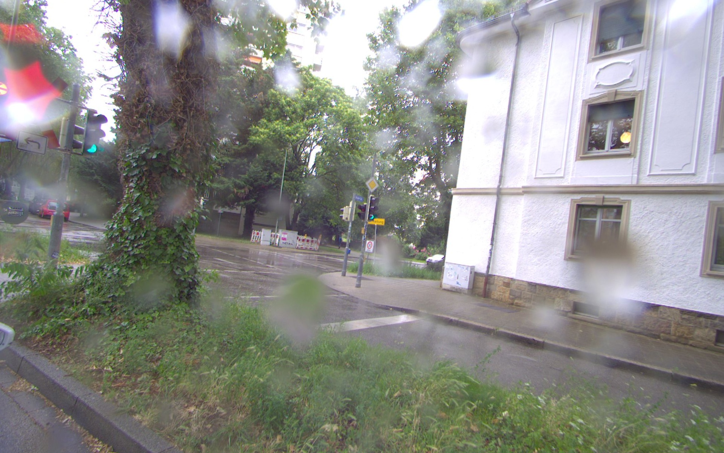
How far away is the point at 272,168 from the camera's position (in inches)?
1381

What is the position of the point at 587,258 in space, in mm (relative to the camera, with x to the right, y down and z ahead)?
(6596, 601, 10956)

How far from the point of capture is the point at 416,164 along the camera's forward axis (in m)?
21.9

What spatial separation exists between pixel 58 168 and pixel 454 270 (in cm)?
1188

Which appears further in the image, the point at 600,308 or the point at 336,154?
the point at 336,154

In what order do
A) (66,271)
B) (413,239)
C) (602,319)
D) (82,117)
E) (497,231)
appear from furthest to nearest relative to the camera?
(413,239) → (497,231) → (602,319) → (66,271) → (82,117)

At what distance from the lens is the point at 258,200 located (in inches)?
1350

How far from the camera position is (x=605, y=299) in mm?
10525

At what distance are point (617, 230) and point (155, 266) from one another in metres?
12.1

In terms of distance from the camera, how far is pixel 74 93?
673 centimetres

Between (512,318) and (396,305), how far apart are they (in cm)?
309

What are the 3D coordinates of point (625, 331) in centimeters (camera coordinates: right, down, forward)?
(711, 247, 1012)

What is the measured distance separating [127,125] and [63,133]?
30.7 metres

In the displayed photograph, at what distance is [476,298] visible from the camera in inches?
523

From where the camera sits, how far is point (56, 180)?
6696 millimetres

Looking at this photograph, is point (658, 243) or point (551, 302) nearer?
point (658, 243)

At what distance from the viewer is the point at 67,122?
6.82 metres

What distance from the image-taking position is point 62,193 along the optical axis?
269 inches

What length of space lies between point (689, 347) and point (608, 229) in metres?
3.58

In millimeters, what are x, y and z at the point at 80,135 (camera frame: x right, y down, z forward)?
(-5183, -1785, 6809)

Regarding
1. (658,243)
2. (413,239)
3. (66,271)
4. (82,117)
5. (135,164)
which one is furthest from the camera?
(413,239)

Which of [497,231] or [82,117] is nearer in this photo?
[82,117]

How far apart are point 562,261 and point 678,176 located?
354 centimetres
